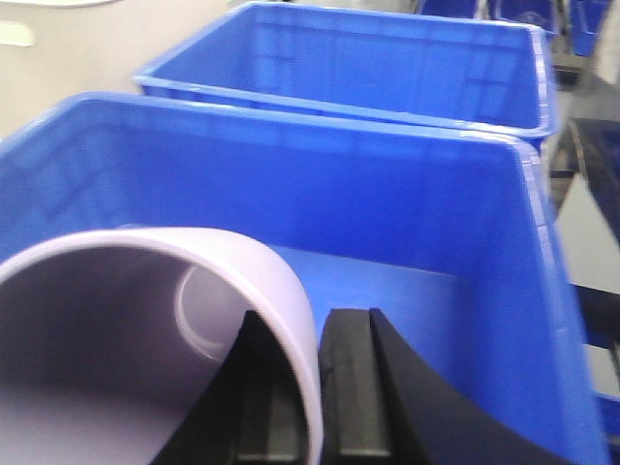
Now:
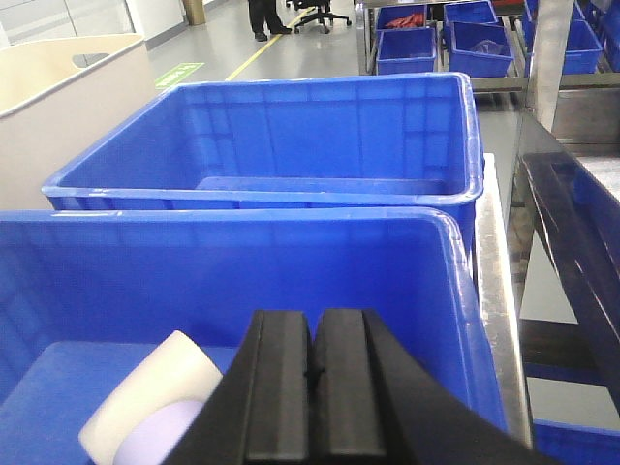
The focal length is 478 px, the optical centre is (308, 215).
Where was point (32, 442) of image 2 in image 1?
hidden
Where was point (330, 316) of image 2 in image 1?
on the gripper
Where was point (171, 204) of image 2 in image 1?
[258, 107]
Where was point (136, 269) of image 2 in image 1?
[219, 162]
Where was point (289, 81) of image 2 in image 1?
[363, 12]
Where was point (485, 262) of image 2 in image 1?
hidden
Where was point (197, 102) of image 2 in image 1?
[267, 22]
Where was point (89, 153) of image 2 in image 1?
[174, 52]
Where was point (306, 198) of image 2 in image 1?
[388, 115]
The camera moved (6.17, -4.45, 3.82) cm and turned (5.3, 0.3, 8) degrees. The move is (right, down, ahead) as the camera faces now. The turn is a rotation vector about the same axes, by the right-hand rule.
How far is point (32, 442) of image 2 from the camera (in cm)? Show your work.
Same point in image 1: hidden, so can't triangulate
Depth ≈ 41.4 cm
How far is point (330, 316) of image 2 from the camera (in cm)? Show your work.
Same point in image 1: it moves with the camera, so can't triangulate
Depth ≈ 11.0 cm
